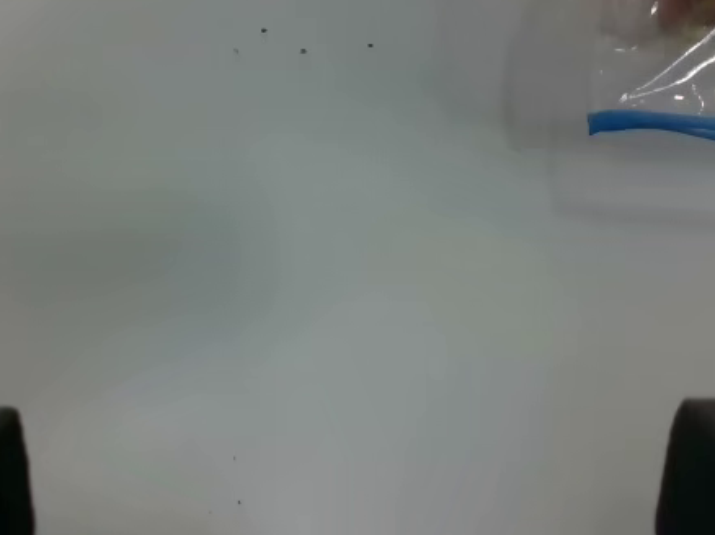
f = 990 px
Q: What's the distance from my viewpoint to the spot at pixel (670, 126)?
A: 18.0 in.
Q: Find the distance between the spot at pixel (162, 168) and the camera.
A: 17.4 in.
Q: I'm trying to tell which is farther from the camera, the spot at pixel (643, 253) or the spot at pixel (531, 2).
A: The spot at pixel (531, 2).
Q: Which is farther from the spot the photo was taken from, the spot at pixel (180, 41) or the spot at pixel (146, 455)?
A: The spot at pixel (180, 41).
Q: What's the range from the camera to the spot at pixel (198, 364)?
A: 15.5 in.
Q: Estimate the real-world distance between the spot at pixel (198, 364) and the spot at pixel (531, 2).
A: 9.9 in.
